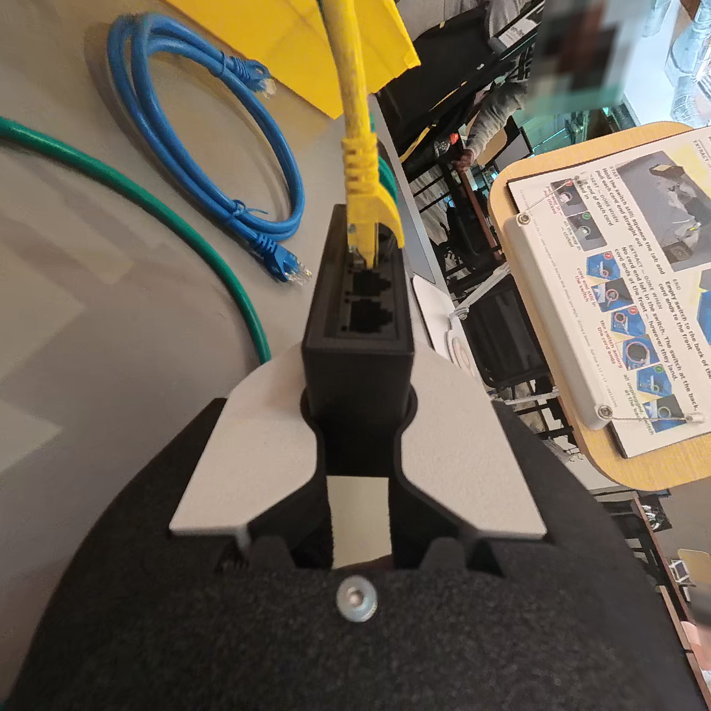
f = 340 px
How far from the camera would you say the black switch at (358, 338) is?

7.5 centimeters.

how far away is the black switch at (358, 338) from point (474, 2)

193.1 centimeters.

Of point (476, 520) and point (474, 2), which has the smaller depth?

Point (476, 520).

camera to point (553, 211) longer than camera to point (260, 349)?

Yep.

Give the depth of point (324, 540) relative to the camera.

15.6 centimeters.

